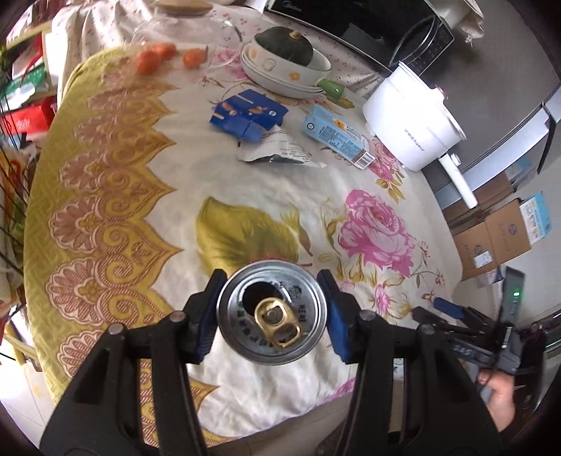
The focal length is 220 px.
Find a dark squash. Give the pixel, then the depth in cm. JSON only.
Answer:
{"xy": [285, 45], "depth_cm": 25.3}

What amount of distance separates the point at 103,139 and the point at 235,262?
0.655 ft

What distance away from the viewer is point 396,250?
0.284 meters

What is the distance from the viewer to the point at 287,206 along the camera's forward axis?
23.7 cm

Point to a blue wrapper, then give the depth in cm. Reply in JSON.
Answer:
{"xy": [249, 114], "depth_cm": 23.4}

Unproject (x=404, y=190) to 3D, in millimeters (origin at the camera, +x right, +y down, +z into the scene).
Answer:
(273, -62, 379)

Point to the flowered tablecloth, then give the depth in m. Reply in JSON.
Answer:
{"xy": [140, 196], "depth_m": 0.172}

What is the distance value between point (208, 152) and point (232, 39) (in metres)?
0.320

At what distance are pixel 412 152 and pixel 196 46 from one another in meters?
0.465

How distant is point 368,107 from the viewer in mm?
409

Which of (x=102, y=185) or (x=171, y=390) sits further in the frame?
(x=102, y=185)

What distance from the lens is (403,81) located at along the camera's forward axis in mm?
306

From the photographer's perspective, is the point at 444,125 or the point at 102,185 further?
the point at 444,125

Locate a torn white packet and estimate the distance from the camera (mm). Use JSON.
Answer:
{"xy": [277, 151], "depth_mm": 243}

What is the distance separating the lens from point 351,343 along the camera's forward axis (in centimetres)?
6.5

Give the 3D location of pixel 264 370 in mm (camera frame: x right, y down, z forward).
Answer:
(-5, 129, 153)

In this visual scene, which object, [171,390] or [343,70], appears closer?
[171,390]

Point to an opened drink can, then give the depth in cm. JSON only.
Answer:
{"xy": [277, 316], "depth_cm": 8.6}

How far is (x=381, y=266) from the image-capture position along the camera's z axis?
0.844 ft

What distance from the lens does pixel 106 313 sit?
12.0 centimetres

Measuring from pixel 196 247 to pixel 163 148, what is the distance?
0.115 meters

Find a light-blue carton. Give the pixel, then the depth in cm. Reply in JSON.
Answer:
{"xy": [337, 137], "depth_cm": 28.7}

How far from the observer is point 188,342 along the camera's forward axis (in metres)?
0.064
